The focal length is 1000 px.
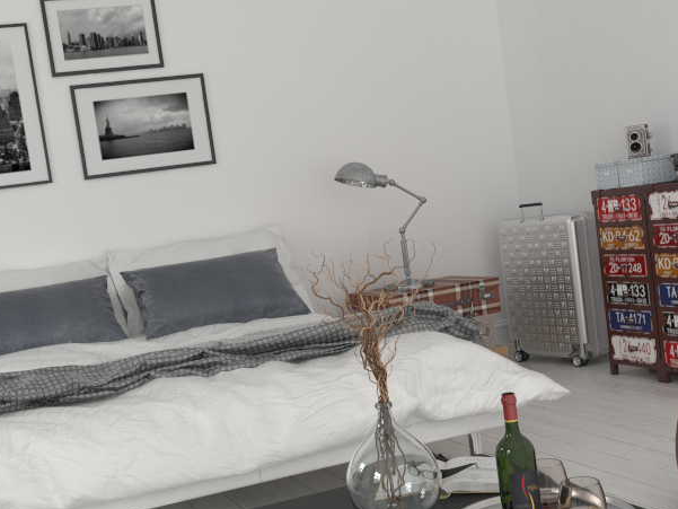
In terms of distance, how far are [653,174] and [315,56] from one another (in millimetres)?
1968

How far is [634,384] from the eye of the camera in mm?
4856

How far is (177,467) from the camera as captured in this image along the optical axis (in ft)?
9.67

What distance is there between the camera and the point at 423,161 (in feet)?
19.5

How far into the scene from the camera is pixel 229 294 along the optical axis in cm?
478

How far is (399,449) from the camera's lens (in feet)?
7.11

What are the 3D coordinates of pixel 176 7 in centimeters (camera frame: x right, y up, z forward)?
(-87, 131, 538)

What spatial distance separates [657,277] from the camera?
476cm

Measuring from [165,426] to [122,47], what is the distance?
2.82 m

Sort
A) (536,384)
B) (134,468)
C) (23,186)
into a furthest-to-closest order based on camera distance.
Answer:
(23,186), (536,384), (134,468)

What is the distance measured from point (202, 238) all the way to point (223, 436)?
2331 millimetres

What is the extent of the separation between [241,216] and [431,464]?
11.4 feet

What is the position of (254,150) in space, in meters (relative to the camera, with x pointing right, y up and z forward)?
(-0.47, 0.57, 5.54)

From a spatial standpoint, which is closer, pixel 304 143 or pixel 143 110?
pixel 143 110

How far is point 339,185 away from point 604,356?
5.75ft

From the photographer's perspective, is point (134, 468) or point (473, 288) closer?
point (134, 468)

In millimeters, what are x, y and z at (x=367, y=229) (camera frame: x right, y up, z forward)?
(160, 141, 5808)

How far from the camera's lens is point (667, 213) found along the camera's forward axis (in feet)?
15.2

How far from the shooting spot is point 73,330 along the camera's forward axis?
4473mm

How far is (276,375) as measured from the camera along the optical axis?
328 cm

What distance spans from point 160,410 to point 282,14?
314 cm

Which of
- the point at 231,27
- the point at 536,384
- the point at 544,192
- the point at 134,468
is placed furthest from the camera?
the point at 544,192

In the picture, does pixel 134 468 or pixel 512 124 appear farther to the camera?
pixel 512 124
